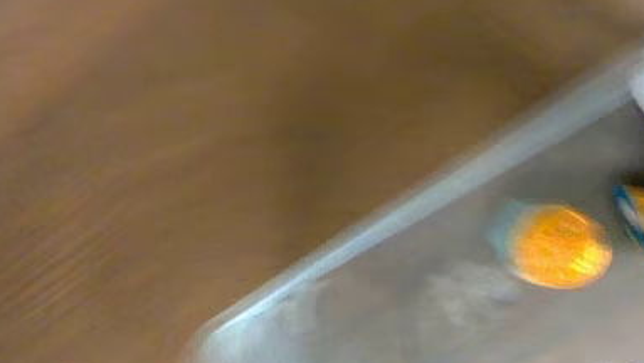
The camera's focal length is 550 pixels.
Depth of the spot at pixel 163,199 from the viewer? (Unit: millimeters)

Approximately 336 millimeters

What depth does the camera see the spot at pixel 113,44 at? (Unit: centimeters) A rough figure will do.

Approximately 34 centimeters

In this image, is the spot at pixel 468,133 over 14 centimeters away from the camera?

Yes

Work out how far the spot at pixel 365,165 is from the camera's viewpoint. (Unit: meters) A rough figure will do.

Approximately 0.32 meters

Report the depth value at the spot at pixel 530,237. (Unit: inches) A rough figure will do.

Approximately 10 inches

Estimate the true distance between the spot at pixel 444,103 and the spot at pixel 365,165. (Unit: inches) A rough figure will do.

Approximately 2 inches

